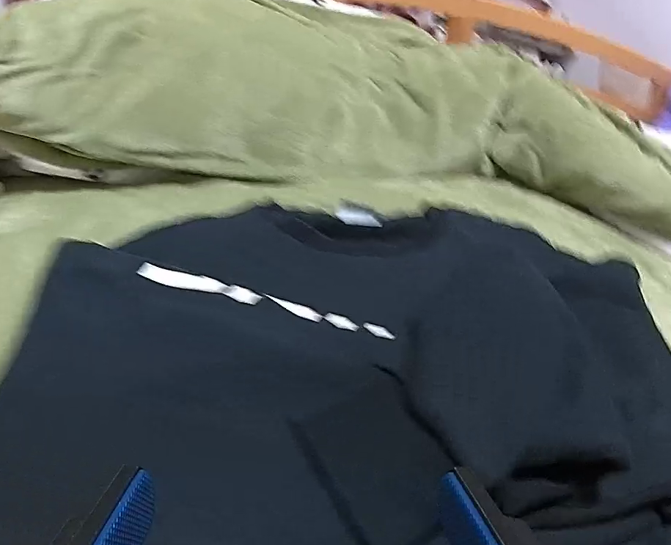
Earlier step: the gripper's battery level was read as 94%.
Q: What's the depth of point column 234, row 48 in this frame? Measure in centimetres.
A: The camera is 51.4 cm from point column 234, row 48.
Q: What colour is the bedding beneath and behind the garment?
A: Light green
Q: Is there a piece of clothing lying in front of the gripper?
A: Yes, there is.
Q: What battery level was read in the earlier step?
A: 94%
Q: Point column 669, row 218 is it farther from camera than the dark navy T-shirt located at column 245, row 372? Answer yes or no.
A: Yes.
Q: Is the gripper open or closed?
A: The gripper is open.
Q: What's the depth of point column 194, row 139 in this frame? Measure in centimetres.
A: Estimated at 47.3 cm.
